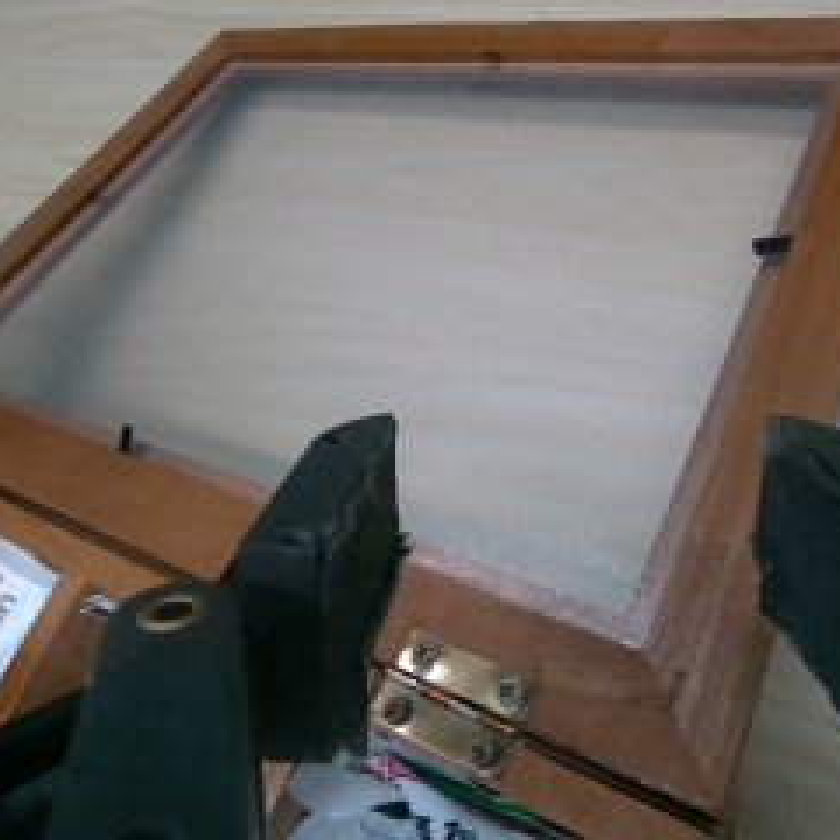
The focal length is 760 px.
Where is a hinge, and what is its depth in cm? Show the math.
Location: (449, 708)
Edges: (387, 676), (516, 731)
Size in the image = √((516 - 387)² + (731 - 676)²) = 140 px
Physical size ≈ 2.3 cm
Depth = focal length × physical size / size in the image = 760 × 2.3 / 140 = 12.5 cm
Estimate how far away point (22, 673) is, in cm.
14.6
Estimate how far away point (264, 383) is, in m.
0.23
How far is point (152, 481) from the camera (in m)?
0.16
